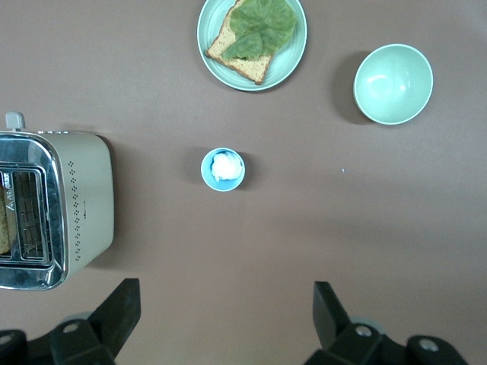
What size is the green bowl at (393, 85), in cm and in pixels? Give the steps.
Physical size ~ 13.6 cm
Opposite edges: (393, 44), (393, 124)
Size in pixels = 124 - 44 = 80 px
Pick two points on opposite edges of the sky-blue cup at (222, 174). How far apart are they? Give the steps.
Physical size ~ 8.5 cm
Opposite edges: (222, 147), (222, 191)
Size in pixels = 191 - 147 = 44 px
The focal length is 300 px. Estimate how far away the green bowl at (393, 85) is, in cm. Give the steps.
Depth = focal length * physical size / size in pixels = 300 * 13.6 / 80 = 51.0 cm
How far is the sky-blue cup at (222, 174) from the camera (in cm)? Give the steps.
Depth = focal length * physical size / size in pixels = 300 * 8.5 / 44 = 58.0 cm
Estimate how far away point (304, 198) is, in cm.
60.3
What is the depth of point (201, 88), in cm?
57.4
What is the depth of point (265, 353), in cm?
66.6
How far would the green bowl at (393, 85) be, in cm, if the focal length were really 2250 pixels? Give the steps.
Depth = focal length * physical size / size in pixels = 2250 * 13.6 / 80 = 382.5 cm
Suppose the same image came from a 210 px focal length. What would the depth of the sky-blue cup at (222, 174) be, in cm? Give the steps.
Depth = focal length * physical size / size in pixels = 210 * 8.5 / 44 = 40.6 cm
